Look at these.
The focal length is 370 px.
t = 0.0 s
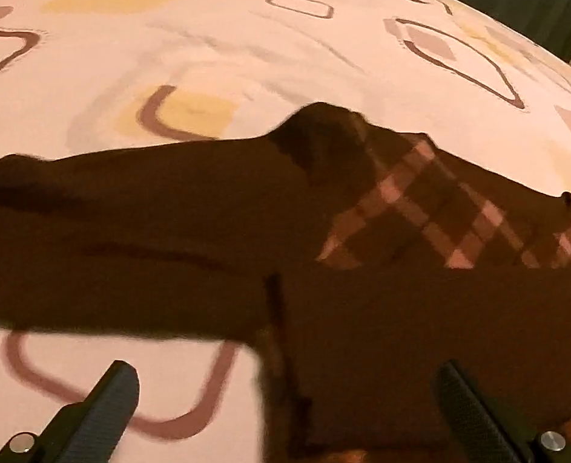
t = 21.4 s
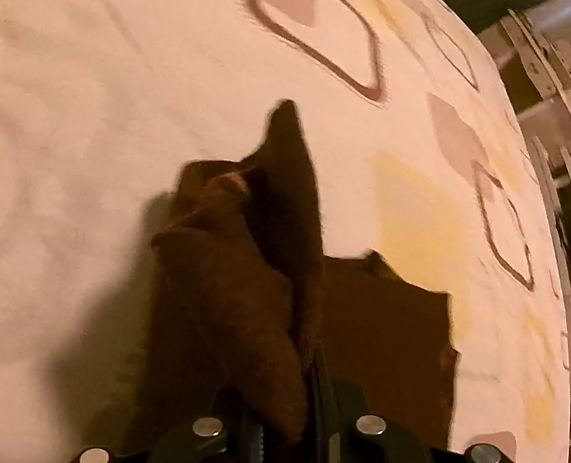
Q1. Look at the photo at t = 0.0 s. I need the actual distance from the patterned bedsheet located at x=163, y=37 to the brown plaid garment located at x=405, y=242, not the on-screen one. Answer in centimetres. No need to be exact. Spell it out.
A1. Thirty-two centimetres

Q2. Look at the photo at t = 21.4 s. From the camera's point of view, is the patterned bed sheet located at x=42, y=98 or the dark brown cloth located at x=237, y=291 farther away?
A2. The patterned bed sheet

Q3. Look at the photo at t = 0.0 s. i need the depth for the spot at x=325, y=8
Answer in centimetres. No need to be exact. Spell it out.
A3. Fifty-two centimetres

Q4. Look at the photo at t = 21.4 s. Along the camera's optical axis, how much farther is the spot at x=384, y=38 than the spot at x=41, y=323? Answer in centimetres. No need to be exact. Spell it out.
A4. Forty centimetres

